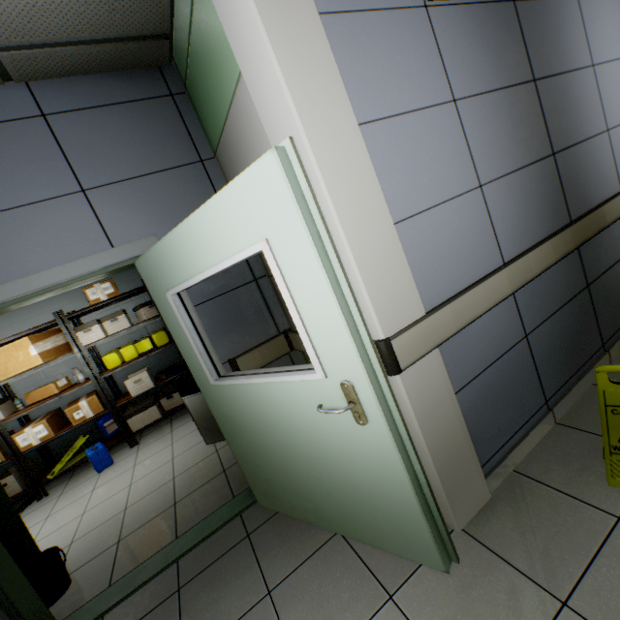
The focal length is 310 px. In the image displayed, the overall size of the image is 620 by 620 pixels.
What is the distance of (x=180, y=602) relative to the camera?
1.92 metres

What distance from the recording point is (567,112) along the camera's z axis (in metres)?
2.19

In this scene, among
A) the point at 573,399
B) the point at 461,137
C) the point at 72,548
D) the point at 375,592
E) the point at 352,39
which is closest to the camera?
the point at 352,39

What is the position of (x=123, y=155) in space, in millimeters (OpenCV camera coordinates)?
(-1283, -1063, 2133)

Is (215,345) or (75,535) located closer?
(215,345)

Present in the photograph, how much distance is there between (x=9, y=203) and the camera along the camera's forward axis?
6.16 feet

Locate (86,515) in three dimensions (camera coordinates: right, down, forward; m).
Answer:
(-2.43, 2.24, 3.37)

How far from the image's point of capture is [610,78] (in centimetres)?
246

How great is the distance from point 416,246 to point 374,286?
36 centimetres

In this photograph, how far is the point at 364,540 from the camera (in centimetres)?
175

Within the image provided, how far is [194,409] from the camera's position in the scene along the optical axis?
3479mm

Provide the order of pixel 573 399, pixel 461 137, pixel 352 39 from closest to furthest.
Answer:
pixel 352 39, pixel 461 137, pixel 573 399

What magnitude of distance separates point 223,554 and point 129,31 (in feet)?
11.2

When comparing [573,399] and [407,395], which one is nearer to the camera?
[407,395]

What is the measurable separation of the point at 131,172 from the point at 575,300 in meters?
3.26

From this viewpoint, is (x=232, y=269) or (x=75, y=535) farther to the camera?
(x=75, y=535)

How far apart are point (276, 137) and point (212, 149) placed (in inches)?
44.4

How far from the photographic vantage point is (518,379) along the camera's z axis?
1.93 metres

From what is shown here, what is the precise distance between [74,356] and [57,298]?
0.95m

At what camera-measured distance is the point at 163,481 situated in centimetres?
339

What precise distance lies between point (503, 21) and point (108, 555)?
15.9ft

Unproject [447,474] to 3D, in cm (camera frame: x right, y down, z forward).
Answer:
(72, 86, 162)

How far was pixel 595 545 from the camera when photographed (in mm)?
1363
